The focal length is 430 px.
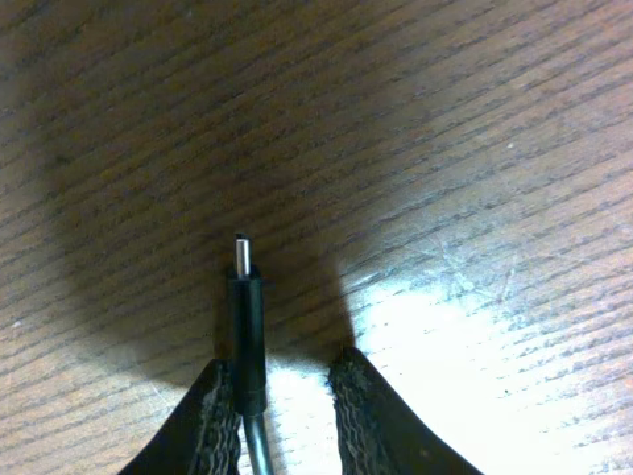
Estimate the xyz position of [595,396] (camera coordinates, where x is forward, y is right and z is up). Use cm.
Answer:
(10.5, 6.3, -3.6)

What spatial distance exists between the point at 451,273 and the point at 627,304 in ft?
0.127

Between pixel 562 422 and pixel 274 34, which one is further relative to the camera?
pixel 562 422

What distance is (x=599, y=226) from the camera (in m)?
0.089

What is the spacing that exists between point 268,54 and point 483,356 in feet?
0.253

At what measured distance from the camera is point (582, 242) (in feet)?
0.295

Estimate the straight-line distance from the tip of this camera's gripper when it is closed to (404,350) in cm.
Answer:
3.1

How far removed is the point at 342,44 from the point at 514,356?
75mm

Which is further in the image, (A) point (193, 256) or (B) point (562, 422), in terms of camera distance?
(B) point (562, 422)

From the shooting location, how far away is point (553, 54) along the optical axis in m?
0.076

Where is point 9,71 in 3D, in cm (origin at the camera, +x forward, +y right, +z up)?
(6.8, -5.3, 2.9)

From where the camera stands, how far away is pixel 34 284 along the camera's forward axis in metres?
0.083

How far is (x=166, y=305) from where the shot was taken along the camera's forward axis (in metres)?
0.087

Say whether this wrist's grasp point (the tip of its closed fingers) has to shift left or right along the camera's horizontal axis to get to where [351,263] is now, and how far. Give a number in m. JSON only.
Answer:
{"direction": "right", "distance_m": 0.017}

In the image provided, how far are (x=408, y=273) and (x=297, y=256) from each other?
0.023 m

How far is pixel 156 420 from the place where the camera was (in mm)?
97

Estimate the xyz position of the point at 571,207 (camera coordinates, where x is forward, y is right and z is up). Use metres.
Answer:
(0.087, 0.049, 0.006)

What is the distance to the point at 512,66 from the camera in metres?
0.076

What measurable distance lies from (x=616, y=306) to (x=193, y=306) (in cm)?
8.9

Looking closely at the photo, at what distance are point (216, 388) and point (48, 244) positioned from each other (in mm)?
44

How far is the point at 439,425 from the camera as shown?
104 millimetres

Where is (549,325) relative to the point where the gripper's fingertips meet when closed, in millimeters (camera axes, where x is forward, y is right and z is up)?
(2, 60, 16)

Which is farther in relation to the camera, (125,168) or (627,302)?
(627,302)

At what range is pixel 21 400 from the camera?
0.303 ft
